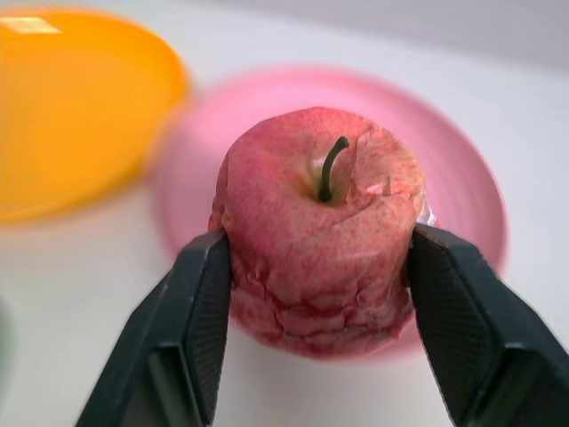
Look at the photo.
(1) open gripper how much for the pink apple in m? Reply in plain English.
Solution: Close to 0.055 m.
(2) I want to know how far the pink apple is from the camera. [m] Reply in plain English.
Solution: Roughly 0.079 m.
